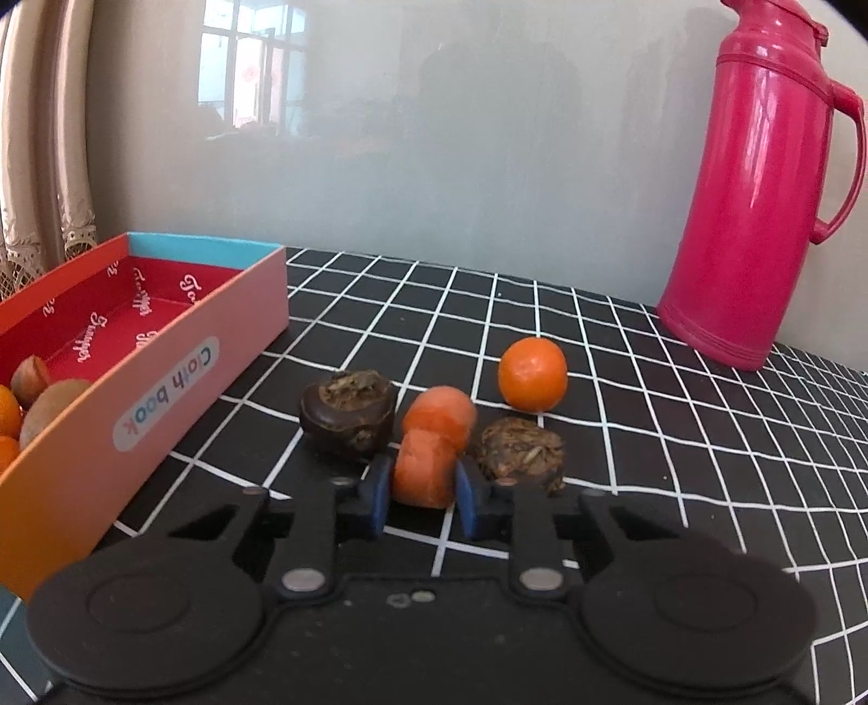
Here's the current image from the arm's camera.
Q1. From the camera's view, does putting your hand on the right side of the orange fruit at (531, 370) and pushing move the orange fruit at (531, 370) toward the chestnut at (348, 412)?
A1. yes

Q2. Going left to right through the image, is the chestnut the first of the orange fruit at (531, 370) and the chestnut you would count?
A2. yes

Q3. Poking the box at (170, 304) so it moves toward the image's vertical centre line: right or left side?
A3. left

